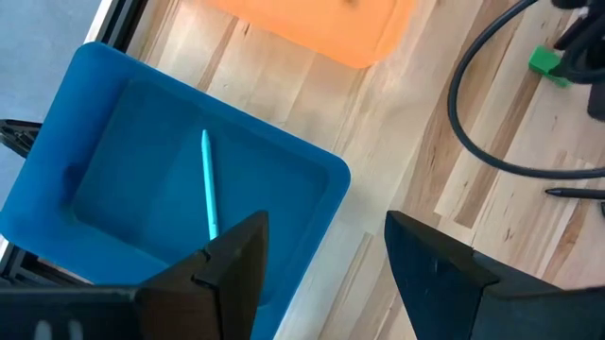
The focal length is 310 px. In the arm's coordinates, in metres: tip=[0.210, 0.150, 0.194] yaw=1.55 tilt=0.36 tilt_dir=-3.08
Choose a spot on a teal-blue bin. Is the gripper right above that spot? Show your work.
Teal-blue bin: pixel (112, 161)
Going straight down, the gripper lands at: (321, 193)
Offset right in the picture ≈ -0.220 m
Offset up in the picture ≈ 0.033 m
Picture right, in the arm's axes = (cos(yaw), sin(yaw)) = (cos(1.55), sin(1.55)) = (0.021, 1.000)
Picture up, in the arm's axes = (-sin(yaw), cos(yaw)) = (-1.000, 0.021)
Move = offset right × picture right + offset up × picture up = -0.220 × (0.021, 1.000) + 0.033 × (-1.000, 0.021) = (-0.038, -0.219) m
Goal = tip + move = (0.210, 0.150) + (-0.038, -0.219) = (0.172, -0.069) m
Distance to move = √((-0.038)² + (-0.219)²) = 0.222 m
Lined up (within 0.02 m)? 0.222 ≥ 0.02, so no
